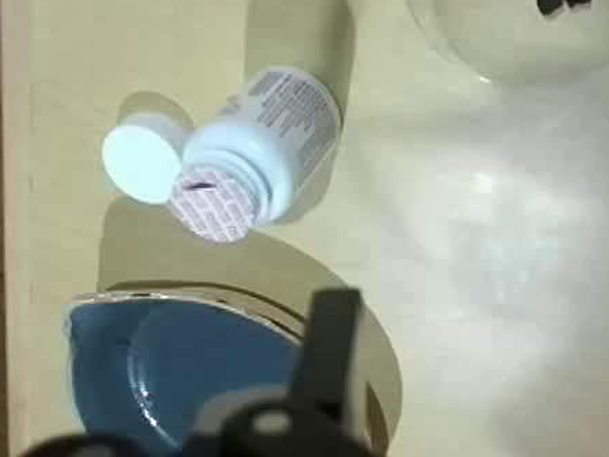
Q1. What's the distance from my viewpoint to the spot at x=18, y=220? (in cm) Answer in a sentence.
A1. The depth of the spot at x=18, y=220 is 59.4 centimeters.

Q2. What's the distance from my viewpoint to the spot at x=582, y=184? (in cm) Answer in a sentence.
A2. The depth of the spot at x=582, y=184 is 44.6 centimeters.

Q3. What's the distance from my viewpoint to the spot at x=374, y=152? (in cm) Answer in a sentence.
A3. The depth of the spot at x=374, y=152 is 48.0 centimeters.

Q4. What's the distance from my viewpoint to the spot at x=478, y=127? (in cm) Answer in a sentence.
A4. The depth of the spot at x=478, y=127 is 45.1 centimeters.

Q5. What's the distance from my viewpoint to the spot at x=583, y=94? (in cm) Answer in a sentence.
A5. The depth of the spot at x=583, y=94 is 42.3 centimeters.

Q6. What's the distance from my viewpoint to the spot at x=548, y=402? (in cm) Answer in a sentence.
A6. The depth of the spot at x=548, y=402 is 52.3 centimeters.

